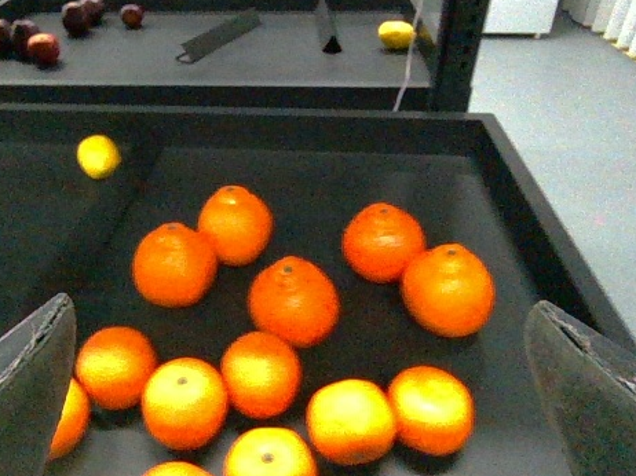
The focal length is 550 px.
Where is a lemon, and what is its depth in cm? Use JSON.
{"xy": [98, 154], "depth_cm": 87.8}
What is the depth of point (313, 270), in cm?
59.0
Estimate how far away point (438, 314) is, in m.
0.557
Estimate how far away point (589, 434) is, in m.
0.083
